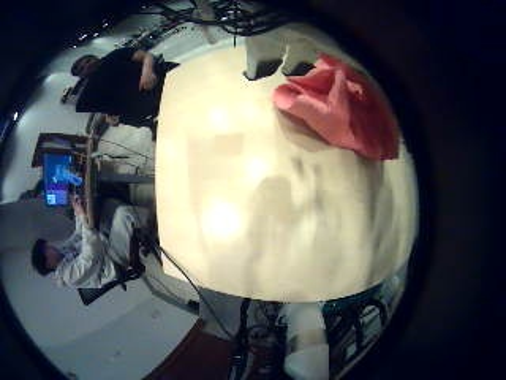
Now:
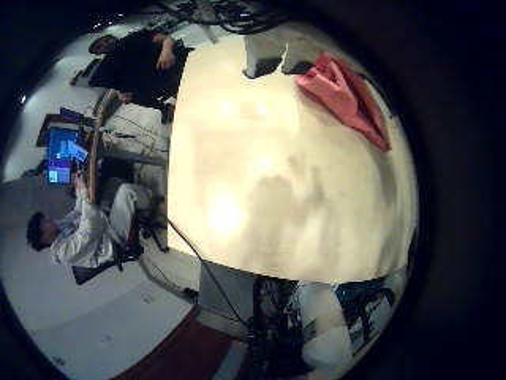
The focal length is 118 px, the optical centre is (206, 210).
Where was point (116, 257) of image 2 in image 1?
[118, 277]
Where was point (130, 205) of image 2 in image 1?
[128, 227]
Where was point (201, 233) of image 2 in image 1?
[191, 262]
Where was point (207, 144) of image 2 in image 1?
[188, 183]
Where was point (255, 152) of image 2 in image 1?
[231, 190]
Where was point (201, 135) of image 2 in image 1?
[182, 173]
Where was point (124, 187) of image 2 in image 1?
[121, 210]
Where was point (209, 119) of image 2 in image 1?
[188, 156]
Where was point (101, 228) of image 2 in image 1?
[103, 251]
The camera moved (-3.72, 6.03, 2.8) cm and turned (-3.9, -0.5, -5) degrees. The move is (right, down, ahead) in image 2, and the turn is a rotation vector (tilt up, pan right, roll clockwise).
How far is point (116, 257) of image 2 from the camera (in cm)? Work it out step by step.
Match in image 1: (118, 277)
Lens distortion: too large to triangulate
Depth by eye ≈ 70.9 cm
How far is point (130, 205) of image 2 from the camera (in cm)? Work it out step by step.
Match in image 1: (128, 227)
Lens distortion: too large to triangulate
Depth by eye ≈ 76.9 cm
